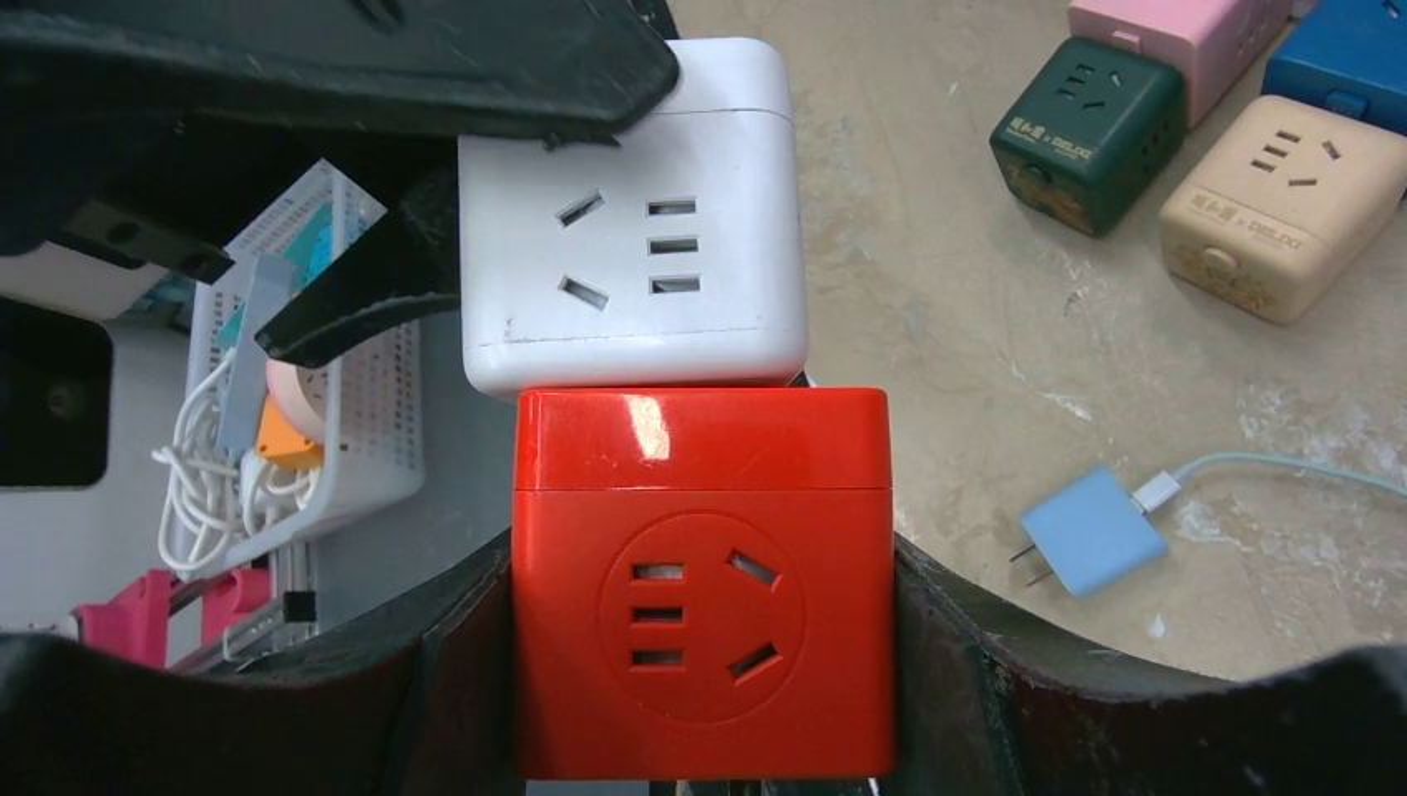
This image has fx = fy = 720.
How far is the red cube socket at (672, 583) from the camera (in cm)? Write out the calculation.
Real span ≈ 5.5 cm
Opposite edges: (515, 585), (891, 581)
Span in the image = √((891 - 515)² + (585 - 581)²) = 376 px
Distance = focal length · real span / span in the image = 720 · 5.5 / 376 = 10.5 cm
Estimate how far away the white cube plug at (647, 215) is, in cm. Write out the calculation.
Real span ≈ 5.4 cm
Opposite edges: (460, 227), (798, 207)
Span in the image = √((798 - 460)² + (227 - 207)²) = 339 px
Distance = focal length · real span / span in the image = 720 · 5.4 / 339 = 11.5 cm
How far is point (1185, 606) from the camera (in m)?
0.29
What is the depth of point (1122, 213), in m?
0.33
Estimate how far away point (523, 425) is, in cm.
11.1
